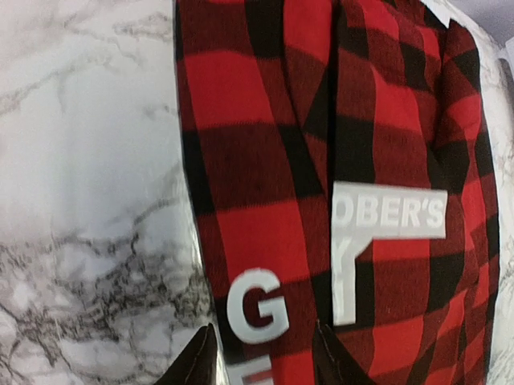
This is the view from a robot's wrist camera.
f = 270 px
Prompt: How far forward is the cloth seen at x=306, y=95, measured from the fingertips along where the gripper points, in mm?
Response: 73 millimetres

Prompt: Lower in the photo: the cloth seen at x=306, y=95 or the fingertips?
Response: the fingertips

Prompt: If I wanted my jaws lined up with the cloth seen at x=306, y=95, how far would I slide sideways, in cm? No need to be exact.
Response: 2 centimetres to the right

